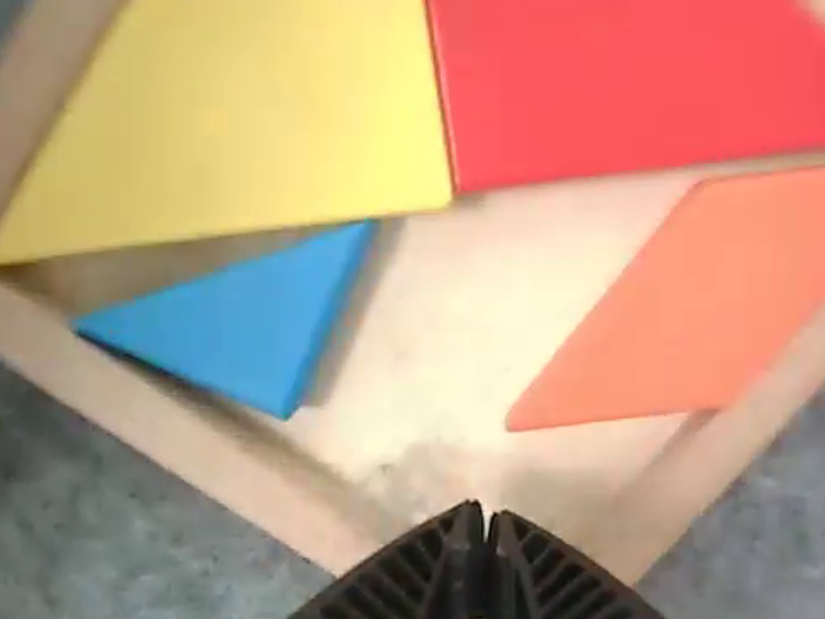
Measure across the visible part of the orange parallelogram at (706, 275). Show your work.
Real size ≈ 2.9 cm
Endpoints: (657, 231), (784, 346)
Apparent size = √((784 - 657)² + (346 - 231)²) = 171 px
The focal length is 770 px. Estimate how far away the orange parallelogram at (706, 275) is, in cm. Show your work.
Distance = focal length × real size / apparent size = 770 × 2.9 / 171 = 13.1 cm
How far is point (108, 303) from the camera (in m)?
0.127
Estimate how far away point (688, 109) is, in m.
0.116
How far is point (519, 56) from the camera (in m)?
0.114
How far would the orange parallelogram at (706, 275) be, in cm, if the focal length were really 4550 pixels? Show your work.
Distance = focal length × real size / apparent size = 4550 × 2.9 / 171 = 77.2 cm
